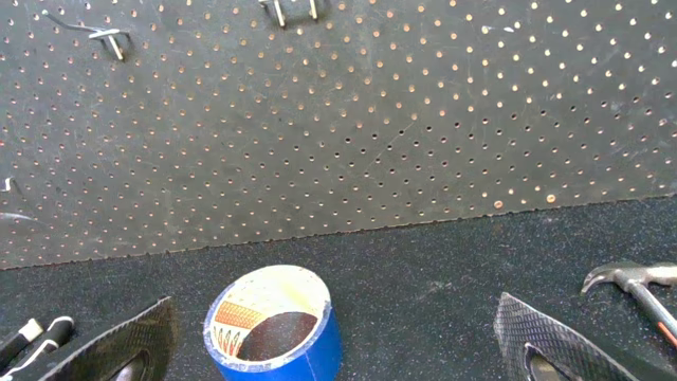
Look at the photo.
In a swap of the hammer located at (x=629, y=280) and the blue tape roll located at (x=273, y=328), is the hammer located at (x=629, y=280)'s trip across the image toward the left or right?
left
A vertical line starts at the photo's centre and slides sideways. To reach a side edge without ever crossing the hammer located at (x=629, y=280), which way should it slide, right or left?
left
